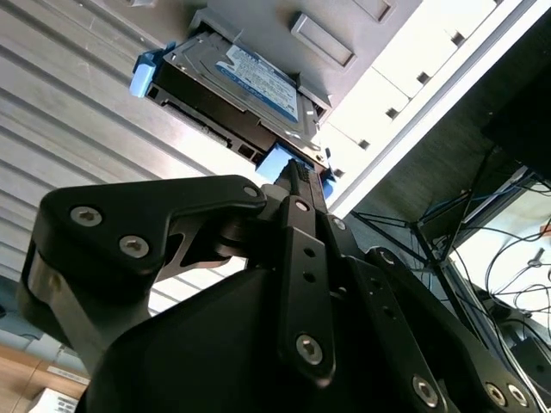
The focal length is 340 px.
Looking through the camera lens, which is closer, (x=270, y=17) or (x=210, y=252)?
(x=210, y=252)

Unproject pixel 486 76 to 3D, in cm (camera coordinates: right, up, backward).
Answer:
(66.1, 39.9, -104.9)

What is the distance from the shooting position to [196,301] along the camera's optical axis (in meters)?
0.07

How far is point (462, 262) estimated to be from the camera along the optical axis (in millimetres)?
1237

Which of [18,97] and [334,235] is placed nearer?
[334,235]

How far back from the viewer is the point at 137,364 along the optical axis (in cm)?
5.5

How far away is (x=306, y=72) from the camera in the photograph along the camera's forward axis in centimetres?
29.7

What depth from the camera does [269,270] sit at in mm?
90

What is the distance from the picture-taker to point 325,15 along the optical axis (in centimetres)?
27.3

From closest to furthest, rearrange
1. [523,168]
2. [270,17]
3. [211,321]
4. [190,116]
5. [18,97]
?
[211,321] → [190,116] → [270,17] → [18,97] → [523,168]

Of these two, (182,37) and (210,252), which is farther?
(182,37)

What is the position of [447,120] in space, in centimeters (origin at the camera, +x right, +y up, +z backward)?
(57.4, 28.1, -112.5)

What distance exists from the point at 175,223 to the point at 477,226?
1311 mm

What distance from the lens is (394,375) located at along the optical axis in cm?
6.5

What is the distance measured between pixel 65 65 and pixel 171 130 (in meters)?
0.11

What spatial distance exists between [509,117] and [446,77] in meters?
0.96

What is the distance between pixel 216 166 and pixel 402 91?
0.20 meters

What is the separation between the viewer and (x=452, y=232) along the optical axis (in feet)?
3.45

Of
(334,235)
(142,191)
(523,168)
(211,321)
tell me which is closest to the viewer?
(211,321)

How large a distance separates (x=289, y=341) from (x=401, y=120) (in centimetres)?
30.7

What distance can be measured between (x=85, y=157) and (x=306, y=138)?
271 millimetres

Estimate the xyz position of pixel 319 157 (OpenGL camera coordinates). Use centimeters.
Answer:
(2.5, 2.6, -18.8)

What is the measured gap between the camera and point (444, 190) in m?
1.27
